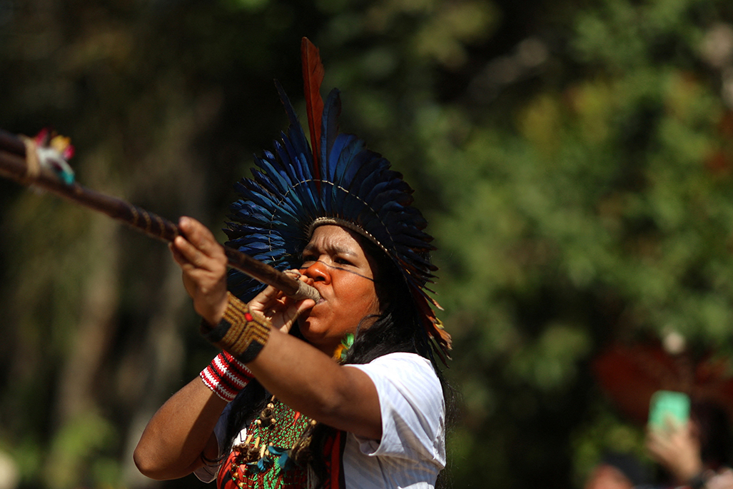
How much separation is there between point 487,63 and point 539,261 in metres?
6.70

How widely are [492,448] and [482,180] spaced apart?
7.72 ft

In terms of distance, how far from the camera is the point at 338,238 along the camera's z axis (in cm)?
508

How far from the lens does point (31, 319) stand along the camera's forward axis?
18.3 metres

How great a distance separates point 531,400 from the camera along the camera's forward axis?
1517cm

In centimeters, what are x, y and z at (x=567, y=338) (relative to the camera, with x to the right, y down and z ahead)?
(139, 65, 1380)

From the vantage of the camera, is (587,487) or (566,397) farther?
(566,397)

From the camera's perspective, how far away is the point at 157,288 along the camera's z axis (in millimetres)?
19913

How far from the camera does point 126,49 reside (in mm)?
16604

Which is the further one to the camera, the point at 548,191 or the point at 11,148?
the point at 548,191

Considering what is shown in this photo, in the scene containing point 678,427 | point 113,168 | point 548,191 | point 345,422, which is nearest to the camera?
point 345,422

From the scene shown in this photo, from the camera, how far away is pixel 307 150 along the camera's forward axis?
5.28m

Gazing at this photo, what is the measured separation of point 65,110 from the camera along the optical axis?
17.3m

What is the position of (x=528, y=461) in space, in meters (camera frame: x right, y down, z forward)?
(1.29, 1.73, 15.95)

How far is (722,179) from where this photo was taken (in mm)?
12714

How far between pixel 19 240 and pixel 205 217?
2.01 meters

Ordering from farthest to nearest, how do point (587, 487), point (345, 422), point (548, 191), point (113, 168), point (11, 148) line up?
point (113, 168) > point (548, 191) > point (587, 487) > point (345, 422) > point (11, 148)

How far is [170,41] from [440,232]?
322cm

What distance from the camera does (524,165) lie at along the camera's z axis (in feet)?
47.6

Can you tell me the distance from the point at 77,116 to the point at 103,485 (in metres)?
3.32

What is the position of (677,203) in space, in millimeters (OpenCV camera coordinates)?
(2009, -263, 12909)

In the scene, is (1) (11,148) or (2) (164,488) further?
(2) (164,488)

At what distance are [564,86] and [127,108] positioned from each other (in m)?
3.89
